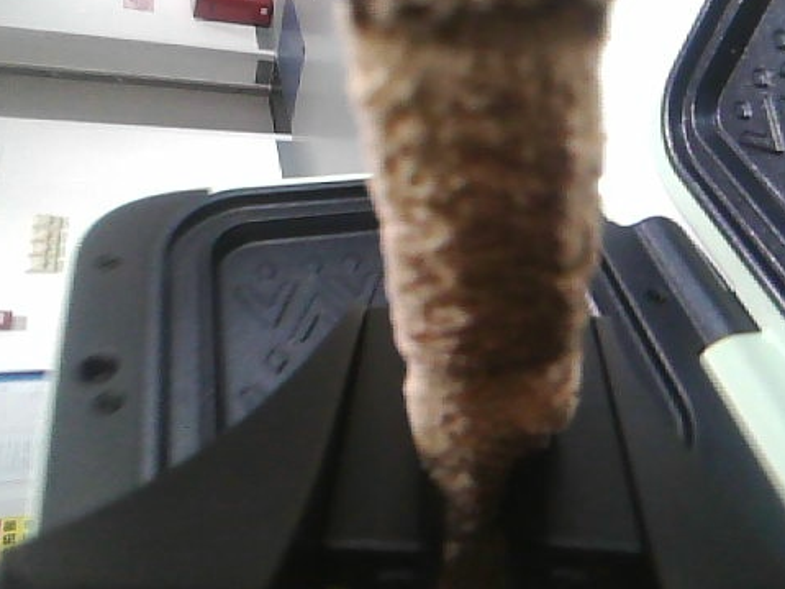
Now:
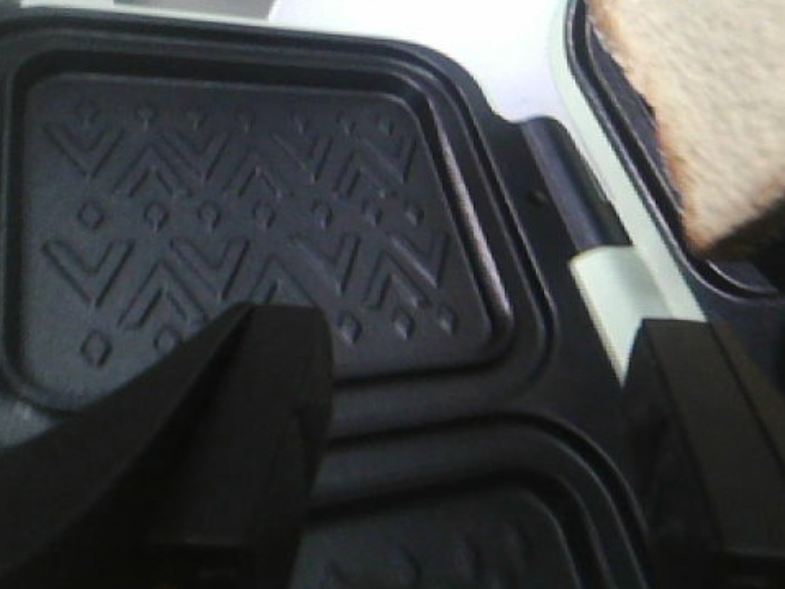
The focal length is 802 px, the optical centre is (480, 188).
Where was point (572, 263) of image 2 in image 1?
[703, 356]
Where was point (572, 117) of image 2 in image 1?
[683, 214]
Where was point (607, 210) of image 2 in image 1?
[730, 299]
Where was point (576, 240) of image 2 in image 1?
[702, 332]
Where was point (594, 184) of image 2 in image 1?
[714, 276]
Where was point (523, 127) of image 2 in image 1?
[637, 228]
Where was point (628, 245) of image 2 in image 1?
[756, 331]
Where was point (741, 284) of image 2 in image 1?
out of view
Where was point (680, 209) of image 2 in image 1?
out of view
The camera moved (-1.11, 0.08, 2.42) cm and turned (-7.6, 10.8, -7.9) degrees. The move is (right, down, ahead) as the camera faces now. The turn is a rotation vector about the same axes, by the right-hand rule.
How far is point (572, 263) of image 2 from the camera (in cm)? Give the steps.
Same point in image 1: (703, 356)
Lens distortion: small
Corrected for the turn = (703, 356) rotated by (7.6, -10.8, 7.9) degrees = (527, 261)
Disparity in x = 527 − 572 = -45 px
Pixels from centre = 527 − 480 = 47 px
Depth = (focal length × move right − pixels from centre × move ahead) ÷ disparity = (802 × (-1.11) − 47 × 2.42) ÷ (-45) = (-890.22 − 113.74) ÷ (-45) = -1003.96 ÷ (-45) = 22.3 cm
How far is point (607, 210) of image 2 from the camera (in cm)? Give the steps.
Same point in image 1: (730, 299)
Lens distortion: small
Corrected for the turn = (730, 299) rotated by (7.6, -10.8, 7.9) degrees = (561, 211)
Disparity in x = 561 − 607 = -46 px
Pixels from centre = 561 − 480 = 81 px
Depth = (focal length × move right − pixels from centre × move ahead) ÷ disparity = (802 × (-1.11) − 81 × 2.42) ÷ (-46) = (-890.22 − 196.02) ÷ (-46) = -1086.24 ÷ (-46) = 23.6 cm
